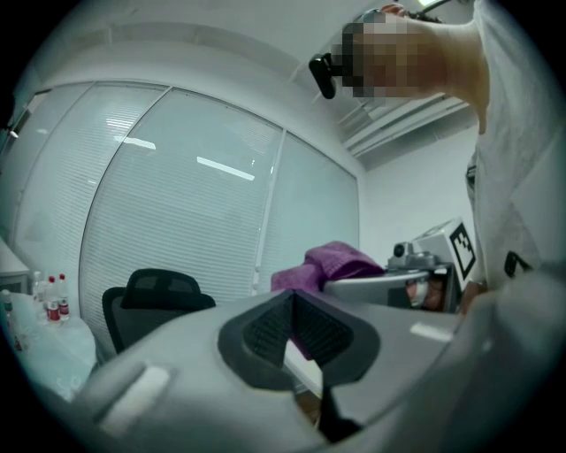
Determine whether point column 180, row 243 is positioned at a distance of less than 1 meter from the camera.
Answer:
Yes.
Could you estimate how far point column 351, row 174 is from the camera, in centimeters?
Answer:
157.6 centimeters.
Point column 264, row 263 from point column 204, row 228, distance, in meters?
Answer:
0.451 meters.
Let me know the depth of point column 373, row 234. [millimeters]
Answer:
1287 millimeters.
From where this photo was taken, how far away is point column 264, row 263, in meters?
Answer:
0.891 meters.
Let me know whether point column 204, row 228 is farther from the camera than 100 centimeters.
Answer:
No.
